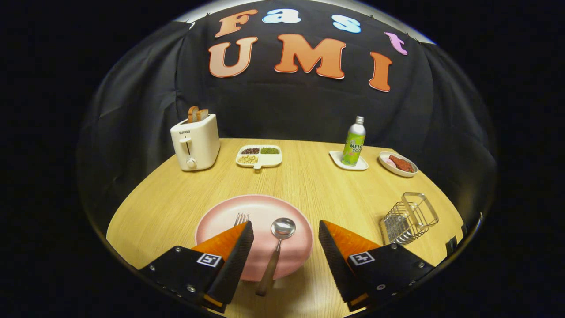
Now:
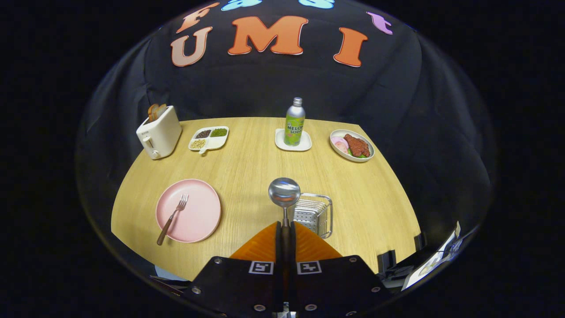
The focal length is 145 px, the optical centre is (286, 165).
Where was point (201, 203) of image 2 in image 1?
[272, 225]
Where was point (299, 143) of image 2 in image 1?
[357, 164]
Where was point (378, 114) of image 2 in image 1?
[405, 137]
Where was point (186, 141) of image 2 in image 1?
[230, 156]
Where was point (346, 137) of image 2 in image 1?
[391, 157]
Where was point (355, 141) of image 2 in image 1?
[399, 160]
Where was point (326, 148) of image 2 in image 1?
[378, 167]
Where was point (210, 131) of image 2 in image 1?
[258, 149]
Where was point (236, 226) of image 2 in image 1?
hidden
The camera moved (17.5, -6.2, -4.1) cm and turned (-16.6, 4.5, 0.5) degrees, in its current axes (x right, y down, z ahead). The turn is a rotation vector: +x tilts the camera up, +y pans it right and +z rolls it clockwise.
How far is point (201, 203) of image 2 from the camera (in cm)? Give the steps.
In image 1: (272, 225)
Lens distortion: too large to triangulate
Estimated depth ≈ 32.0 cm
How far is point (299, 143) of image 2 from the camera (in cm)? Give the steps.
In image 1: (357, 164)
Lens distortion: too large to triangulate
Estimated depth ≈ 53.5 cm
